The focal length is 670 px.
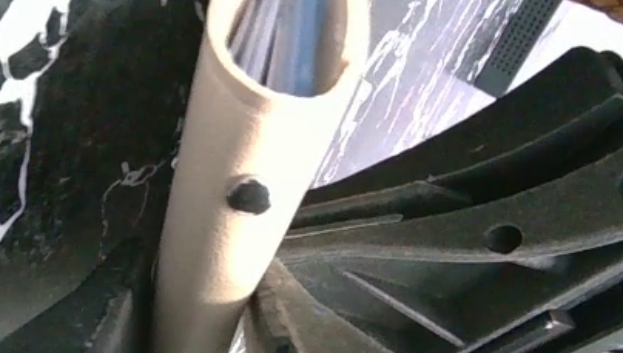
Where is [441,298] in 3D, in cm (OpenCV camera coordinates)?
(3.7, 3.6, 20.6)

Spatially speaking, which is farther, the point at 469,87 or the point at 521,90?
the point at 469,87

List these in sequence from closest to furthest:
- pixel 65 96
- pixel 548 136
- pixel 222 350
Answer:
pixel 65 96, pixel 222 350, pixel 548 136

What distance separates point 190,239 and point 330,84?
34 millimetres

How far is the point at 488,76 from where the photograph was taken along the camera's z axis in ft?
1.869

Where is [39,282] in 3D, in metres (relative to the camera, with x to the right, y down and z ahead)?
(-0.056, 0.022, 0.131)

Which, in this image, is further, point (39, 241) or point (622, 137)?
point (622, 137)

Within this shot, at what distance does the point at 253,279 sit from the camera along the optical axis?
11.5 cm

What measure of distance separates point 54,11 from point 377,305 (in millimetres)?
141

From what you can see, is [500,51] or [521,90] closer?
[521,90]

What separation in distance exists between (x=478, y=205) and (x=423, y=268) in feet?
0.084

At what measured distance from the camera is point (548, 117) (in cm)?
19.0

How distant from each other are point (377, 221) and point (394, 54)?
11.1 cm

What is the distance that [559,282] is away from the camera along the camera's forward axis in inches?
7.42

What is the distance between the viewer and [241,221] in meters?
0.101

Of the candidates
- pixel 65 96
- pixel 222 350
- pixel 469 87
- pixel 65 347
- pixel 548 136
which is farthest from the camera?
pixel 469 87

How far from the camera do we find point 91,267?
148 mm

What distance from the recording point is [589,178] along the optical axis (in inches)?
6.87

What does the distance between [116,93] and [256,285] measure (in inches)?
1.69

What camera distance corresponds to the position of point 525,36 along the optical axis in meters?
0.548

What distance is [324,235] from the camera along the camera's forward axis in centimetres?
19.2

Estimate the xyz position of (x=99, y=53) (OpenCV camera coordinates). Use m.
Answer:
(-0.035, -0.021, 0.107)
